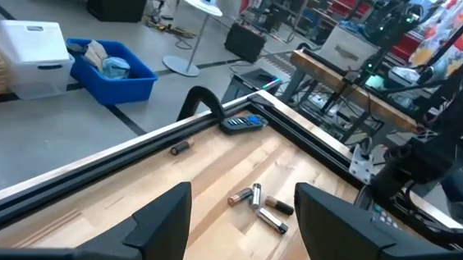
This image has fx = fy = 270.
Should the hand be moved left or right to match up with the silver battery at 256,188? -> right
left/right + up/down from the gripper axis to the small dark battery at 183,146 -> left: 7.8 centimetres / down: 9.4 centimetres
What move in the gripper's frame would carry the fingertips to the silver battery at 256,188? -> right: 4.5 centimetres / down: 15.5 centimetres / forward: 29.7 centimetres
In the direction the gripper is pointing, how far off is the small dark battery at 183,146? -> 33.1 centimetres
